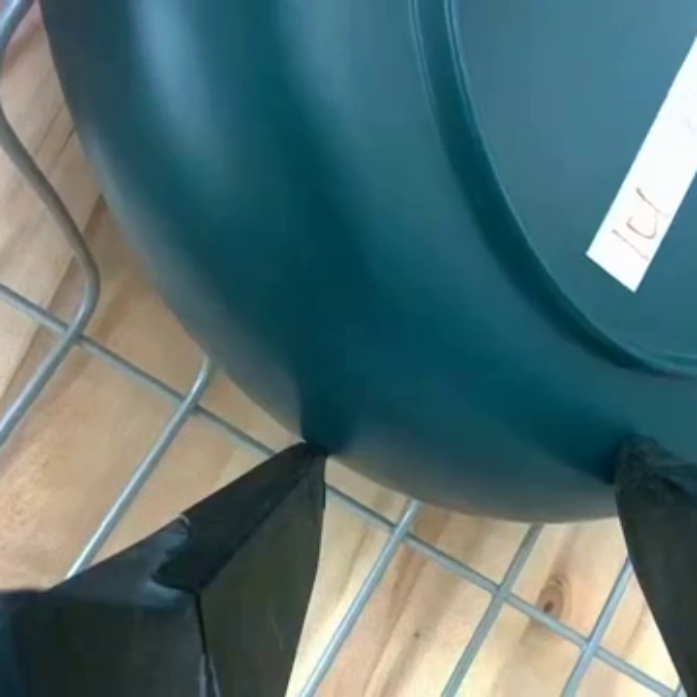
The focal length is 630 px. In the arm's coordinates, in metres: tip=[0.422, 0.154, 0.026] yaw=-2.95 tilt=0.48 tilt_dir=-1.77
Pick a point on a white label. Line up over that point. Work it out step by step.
White label: pixel (672, 151)
Spot straight below the gripper: (472, 463)
Error right in the image ≈ 0.034 m
Error up in the image ≈ 0.054 m
Image right, in the arm's axes = (cos(yaw), sin(yaw)) = (cos(-2.95), sin(-2.95)) = (-0.982, -0.190)
Image up, in the arm's axes = (-sin(yaw), cos(yaw)) = (0.190, -0.982)
Move = error right × image right + error up × image up = 0.034 × (-0.982, -0.190) + 0.054 × (0.190, -0.982) = (-0.023, -0.059) m
Goal = tip + move = (0.422, 0.154) + (-0.023, -0.059) = (0.399, 0.095) m
Length of the move = √((-0.023)² + (-0.059)²) = 0.063 m
Lined up to begin with (within 0.02 m)? 0.063 ≥ 0.02, so no
